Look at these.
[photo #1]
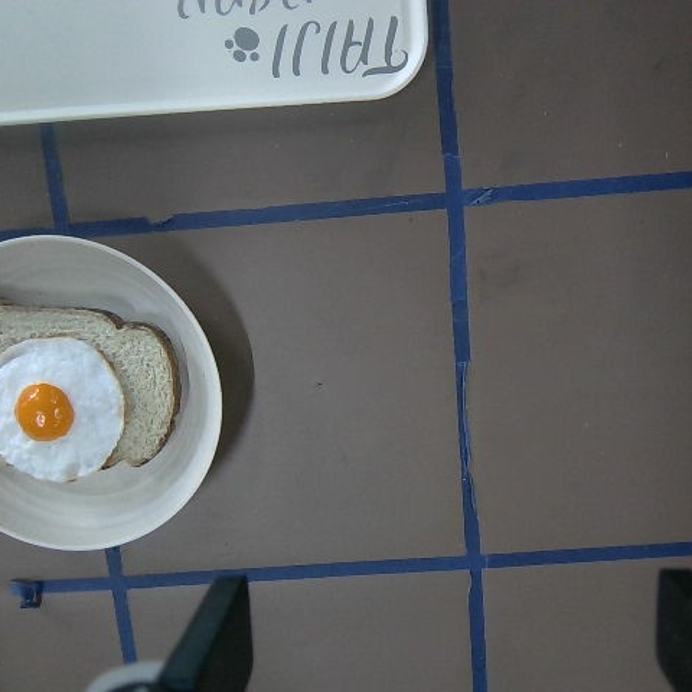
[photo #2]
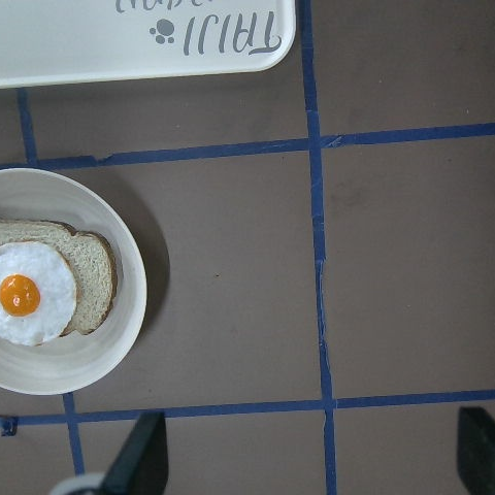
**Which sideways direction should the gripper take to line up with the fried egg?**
left

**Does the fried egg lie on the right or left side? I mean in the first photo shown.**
left

